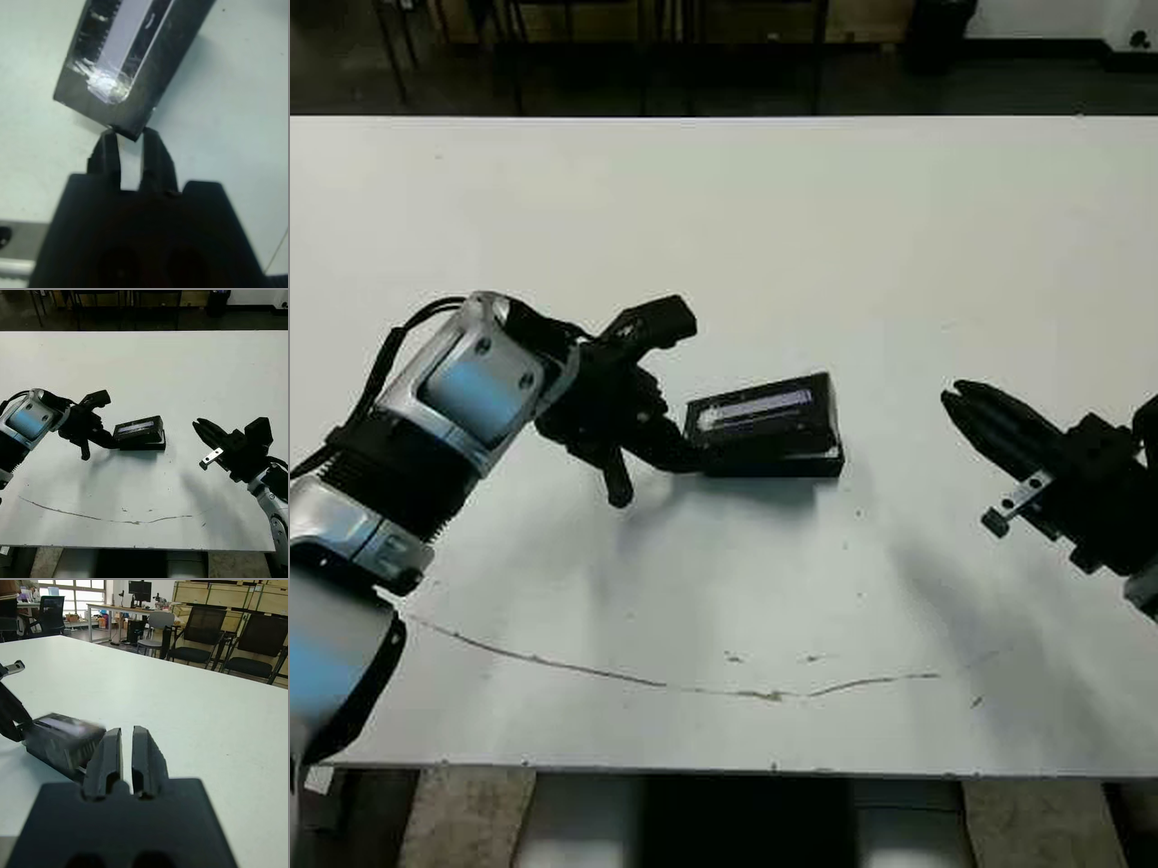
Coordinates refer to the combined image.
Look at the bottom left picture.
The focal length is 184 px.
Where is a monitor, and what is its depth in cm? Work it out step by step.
Position in the image: (140, 589)
Endpoints: (129, 591), (150, 591)
Apparent size = 150 − 129 = 21 px
Real size ≈ 36.9 cm
Distance from the camera = focal length × real size ÷ apparent size = 184 × 36.9 ÷ 21 = 323.3 cm
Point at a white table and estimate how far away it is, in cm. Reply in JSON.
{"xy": [218, 723], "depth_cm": 33.9}
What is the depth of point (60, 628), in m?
2.310
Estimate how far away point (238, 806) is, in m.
0.203
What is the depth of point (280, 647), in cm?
179.3
